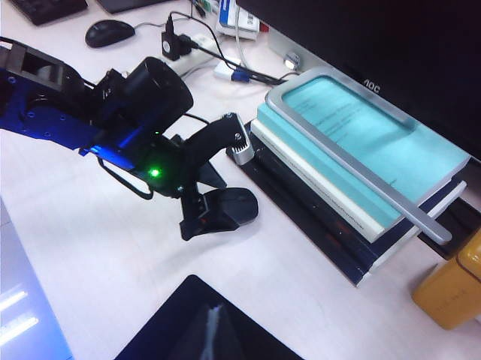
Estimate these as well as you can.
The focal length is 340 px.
Would a gripper nudging the black mouse straight to the image's closest side edge push it right or left? Answer: left
If the power strip were turned to face the black mouse, would it be facing to the left or right in the photo? Answer: left
